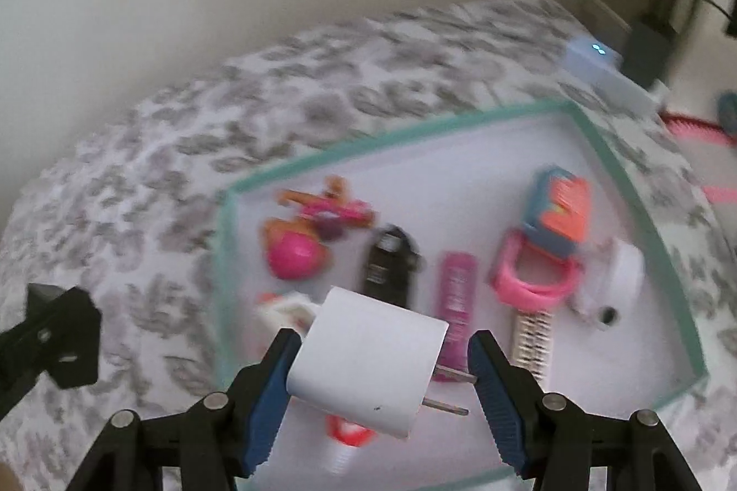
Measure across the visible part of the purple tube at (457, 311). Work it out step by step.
Actual span ≈ 2.2 cm
Edges: (436, 309), (473, 313)
Apparent span = √((473 − 436)² + (313 − 309)²) = 37 px
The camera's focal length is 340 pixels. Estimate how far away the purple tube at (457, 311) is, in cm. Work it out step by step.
Distance from the camera = focal length × actual span ÷ apparent span = 340 × 2.2 ÷ 37 = 20.2 cm
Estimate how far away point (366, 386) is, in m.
0.10
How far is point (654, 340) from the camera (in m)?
0.17
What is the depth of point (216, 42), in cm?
42.5
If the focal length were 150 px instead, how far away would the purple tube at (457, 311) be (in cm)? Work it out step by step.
Distance from the camera = focal length × actual span ÷ apparent span = 150 × 2.2 ÷ 37 = 8.9 cm
